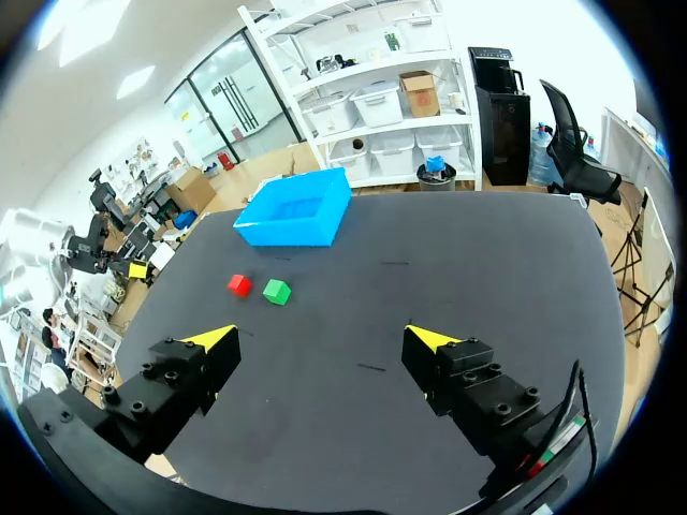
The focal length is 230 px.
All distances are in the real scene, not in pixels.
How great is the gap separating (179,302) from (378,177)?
1.455 m

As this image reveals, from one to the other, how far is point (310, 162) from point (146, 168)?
410.0 centimetres

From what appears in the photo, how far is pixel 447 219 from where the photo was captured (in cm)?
35.4

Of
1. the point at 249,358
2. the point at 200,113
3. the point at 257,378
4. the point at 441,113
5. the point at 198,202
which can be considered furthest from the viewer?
the point at 200,113

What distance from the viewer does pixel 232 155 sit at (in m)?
3.887

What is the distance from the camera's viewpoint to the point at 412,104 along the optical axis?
3.459 feet

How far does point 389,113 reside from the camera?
1110 mm

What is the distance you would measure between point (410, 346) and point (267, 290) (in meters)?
0.300

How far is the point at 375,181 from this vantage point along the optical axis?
158.2cm

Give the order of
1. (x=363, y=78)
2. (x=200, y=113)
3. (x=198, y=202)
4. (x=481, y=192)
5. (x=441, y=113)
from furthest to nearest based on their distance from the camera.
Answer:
(x=200, y=113) > (x=198, y=202) > (x=363, y=78) > (x=441, y=113) > (x=481, y=192)

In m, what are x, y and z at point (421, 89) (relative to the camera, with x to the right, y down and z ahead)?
(0.501, -0.897, 0.954)

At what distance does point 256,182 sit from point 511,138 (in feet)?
9.313

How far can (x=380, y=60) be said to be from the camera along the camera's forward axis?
0.919 meters

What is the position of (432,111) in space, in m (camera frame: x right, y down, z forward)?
(0.588, -0.816, 1.045)

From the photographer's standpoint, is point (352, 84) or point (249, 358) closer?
point (249, 358)

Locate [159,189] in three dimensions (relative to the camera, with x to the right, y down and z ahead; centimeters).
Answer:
(-317.1, -113.6, 320.4)

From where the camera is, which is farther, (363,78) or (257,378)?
(363,78)

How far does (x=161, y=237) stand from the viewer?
120.06 inches

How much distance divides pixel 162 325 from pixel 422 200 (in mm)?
689

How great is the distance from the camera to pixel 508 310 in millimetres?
215

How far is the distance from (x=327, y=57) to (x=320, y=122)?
1.582ft

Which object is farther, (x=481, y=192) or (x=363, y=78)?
(x=363, y=78)

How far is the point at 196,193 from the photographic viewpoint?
3.071 meters
